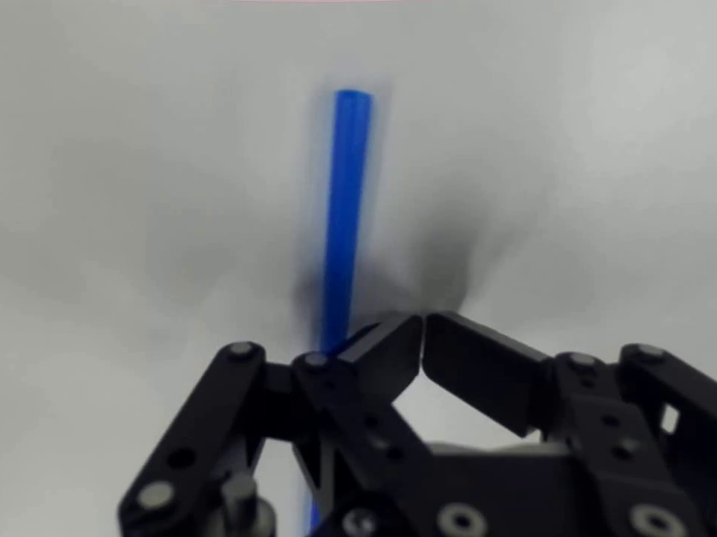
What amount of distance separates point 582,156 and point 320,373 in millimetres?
90

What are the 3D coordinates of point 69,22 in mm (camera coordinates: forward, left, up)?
(101, 60, 51)

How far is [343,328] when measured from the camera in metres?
0.15

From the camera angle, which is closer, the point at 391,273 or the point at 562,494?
the point at 562,494

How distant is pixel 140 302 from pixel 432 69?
0.319ft

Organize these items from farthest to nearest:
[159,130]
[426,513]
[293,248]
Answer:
[293,248], [159,130], [426,513]

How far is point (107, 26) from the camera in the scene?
0.338 feet

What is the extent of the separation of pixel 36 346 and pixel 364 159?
0.11m

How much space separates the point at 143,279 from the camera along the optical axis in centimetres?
13.5

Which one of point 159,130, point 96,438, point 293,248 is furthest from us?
point 96,438

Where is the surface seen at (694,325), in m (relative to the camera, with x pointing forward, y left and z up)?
(0.183, -0.113, -0.019)

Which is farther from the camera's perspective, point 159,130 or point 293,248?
point 293,248

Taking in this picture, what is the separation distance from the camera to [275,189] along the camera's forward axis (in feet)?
0.42

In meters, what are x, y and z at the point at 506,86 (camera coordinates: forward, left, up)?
(0.127, -0.035, 0.044)

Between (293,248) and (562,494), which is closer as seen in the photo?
(562,494)

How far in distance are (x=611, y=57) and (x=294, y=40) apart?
0.250 feet

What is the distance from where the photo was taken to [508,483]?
0.274 feet

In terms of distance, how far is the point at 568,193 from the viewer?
146 mm

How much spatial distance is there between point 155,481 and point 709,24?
0.16 metres

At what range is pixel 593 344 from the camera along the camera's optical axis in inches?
7.05

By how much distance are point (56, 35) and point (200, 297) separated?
7.1cm

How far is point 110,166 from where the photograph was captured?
11.8 cm

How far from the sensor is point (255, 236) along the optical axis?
0.14 meters
